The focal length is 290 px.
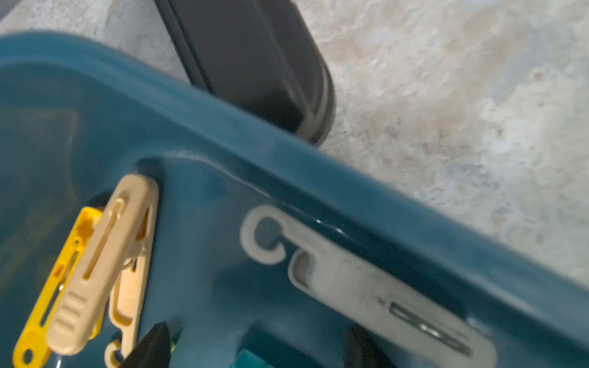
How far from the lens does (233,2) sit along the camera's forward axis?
0.225 feet

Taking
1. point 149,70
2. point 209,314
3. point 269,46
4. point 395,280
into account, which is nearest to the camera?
point 149,70

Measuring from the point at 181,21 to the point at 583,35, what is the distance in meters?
0.118

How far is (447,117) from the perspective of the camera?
0.335ft

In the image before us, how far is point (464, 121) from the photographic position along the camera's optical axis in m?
0.101

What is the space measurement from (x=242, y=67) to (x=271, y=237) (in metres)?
0.057

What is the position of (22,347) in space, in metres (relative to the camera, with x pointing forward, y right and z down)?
(0.093, -0.096, 0.054)

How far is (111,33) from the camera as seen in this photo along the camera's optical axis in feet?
0.395

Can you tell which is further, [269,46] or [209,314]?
[209,314]

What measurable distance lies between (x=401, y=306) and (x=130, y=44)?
14.1cm

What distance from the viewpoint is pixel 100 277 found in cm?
9.3

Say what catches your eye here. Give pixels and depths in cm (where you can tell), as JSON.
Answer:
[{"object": "dark teal bin", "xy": [269, 132]}, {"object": "yellow clothespin", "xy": [43, 321], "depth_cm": 9.6}]

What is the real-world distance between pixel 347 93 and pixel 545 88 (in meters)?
0.059

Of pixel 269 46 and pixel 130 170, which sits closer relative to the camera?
pixel 269 46

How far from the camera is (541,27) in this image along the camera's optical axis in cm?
9.8

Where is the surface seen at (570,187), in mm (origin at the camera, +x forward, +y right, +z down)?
(98, 82, 1)

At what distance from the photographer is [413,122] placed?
10.3cm

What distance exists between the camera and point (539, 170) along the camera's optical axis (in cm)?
9.9
